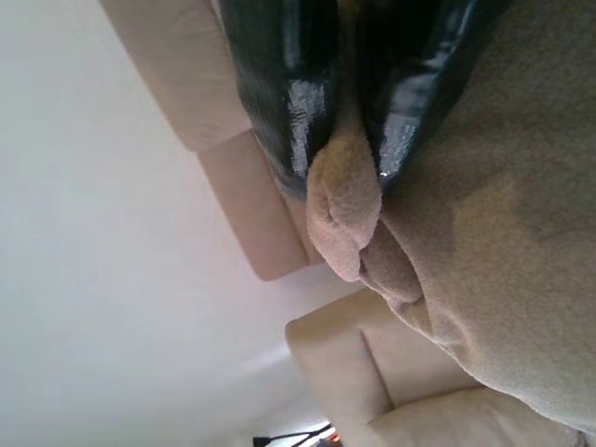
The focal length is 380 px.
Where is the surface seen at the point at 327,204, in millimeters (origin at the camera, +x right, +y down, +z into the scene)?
(5, -3, 68)

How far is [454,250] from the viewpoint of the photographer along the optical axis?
88mm

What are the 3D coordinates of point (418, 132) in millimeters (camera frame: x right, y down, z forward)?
(21, -15, 64)

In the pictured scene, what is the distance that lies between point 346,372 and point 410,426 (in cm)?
18.9

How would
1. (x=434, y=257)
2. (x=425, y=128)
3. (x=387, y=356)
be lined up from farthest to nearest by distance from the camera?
(x=387, y=356), (x=434, y=257), (x=425, y=128)

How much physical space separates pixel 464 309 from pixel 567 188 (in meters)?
0.041

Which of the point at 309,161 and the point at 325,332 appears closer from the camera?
the point at 309,161

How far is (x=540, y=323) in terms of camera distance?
0.290 feet

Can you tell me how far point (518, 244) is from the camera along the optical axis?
0.278 ft

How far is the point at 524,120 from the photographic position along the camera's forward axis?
0.261ft

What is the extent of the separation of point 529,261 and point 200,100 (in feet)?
2.901

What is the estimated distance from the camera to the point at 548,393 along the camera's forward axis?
3.77 inches

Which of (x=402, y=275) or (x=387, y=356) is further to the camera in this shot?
(x=387, y=356)

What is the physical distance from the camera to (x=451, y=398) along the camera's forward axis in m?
0.900

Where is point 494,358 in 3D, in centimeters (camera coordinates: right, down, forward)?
(5.3, 3.8, 10.2)

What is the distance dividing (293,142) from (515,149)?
4.9 cm

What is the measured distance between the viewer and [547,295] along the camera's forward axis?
0.084 m

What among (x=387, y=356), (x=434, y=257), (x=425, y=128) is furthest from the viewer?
(x=387, y=356)

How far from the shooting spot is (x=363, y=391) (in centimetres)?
91.5

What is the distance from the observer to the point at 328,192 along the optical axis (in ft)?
0.214
